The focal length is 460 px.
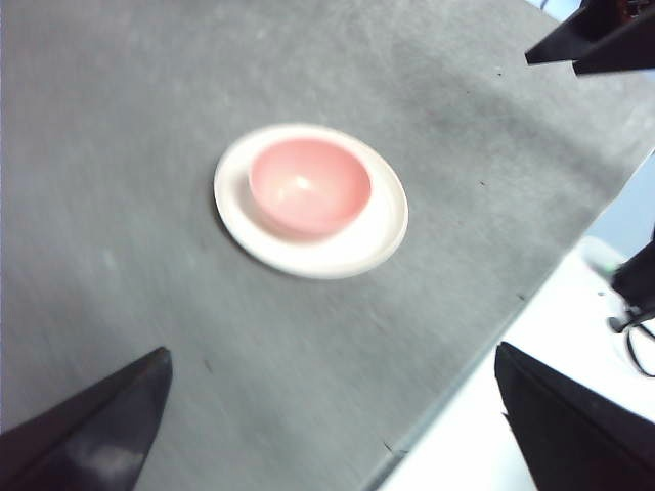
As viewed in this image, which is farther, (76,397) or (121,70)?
(121,70)

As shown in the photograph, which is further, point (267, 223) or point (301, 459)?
point (267, 223)

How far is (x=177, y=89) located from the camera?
56.1 centimetres

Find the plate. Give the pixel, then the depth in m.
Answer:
(384, 226), 0.505 m

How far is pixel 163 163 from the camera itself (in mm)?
490

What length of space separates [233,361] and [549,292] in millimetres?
337

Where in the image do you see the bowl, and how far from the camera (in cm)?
(309, 184), 50.7 cm

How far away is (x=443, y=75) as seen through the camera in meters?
0.703

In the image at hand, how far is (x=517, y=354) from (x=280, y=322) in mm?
319

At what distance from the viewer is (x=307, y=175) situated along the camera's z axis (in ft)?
1.647

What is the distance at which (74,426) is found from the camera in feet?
0.276

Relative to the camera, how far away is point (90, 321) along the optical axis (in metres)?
0.378

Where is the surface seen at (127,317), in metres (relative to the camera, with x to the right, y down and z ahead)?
(-0.172, 0.059, 0.386)

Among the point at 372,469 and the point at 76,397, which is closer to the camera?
the point at 76,397

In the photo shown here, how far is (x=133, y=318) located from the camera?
0.387 metres

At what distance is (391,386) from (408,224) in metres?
0.189

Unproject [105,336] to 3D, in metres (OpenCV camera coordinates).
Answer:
(-0.183, 0.072, 0.374)

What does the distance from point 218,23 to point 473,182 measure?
41.8cm

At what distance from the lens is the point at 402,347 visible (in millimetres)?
426
